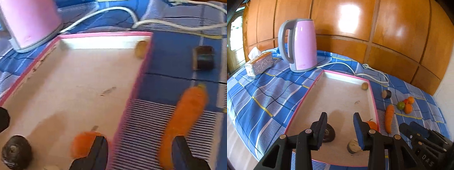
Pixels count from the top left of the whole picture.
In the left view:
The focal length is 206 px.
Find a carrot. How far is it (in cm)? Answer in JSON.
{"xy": [182, 120], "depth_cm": 19.7}
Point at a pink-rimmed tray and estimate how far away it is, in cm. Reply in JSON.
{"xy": [77, 83], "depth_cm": 29.6}
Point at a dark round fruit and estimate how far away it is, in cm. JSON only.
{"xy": [16, 151], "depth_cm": 19.0}
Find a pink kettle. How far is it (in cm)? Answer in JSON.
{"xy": [13, 0], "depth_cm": 34.9}
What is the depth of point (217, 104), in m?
0.231
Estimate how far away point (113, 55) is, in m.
0.337
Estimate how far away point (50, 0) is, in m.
0.418
